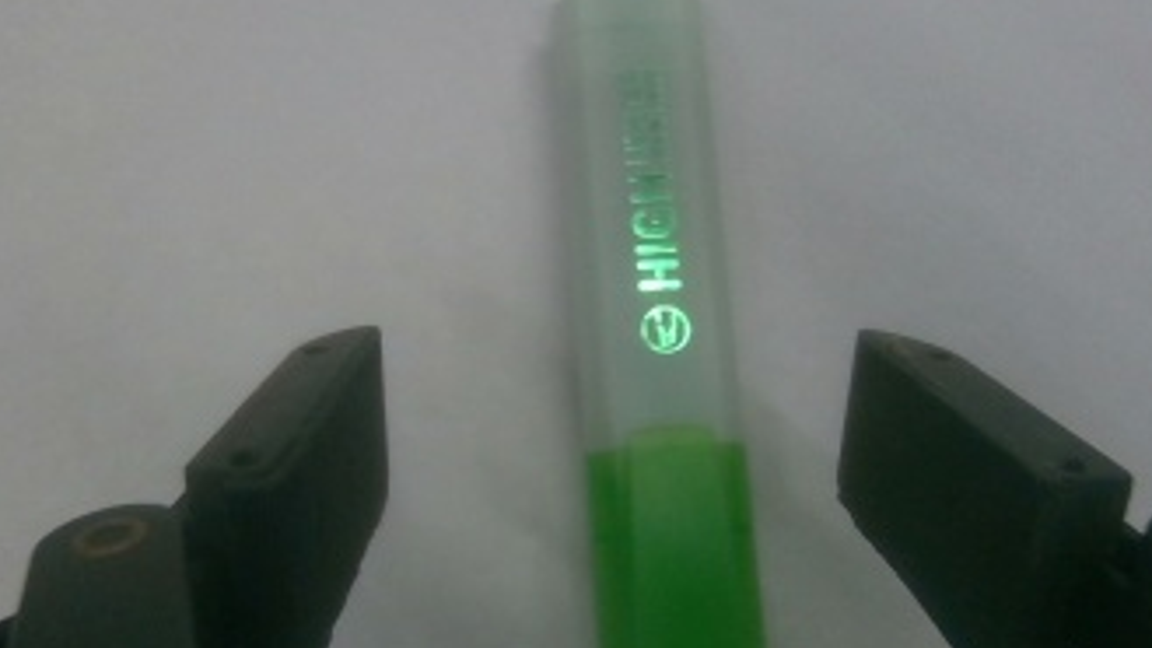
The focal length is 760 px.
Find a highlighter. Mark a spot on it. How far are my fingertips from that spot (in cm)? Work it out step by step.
Where the fingertips would meet: at (605, 370), depth ≈ 11.2 cm
Highlighter: at (663, 366), depth ≈ 11.7 cm
Forward = object depth - fingertip depth = 11.7 - 11.2 = 0.5 cm
Right of the fingertips ≈ 0.9 cm
Down from the fingertips ≈ 0.0 cm
Total distance = sqrt(forward^2 + right^2 + down^2) = sqrt(0.5^2 + 0.9^2 + 0.0^2) = 1.0 cm
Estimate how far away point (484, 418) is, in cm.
12.6
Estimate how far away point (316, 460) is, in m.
0.073
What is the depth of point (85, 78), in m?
0.139
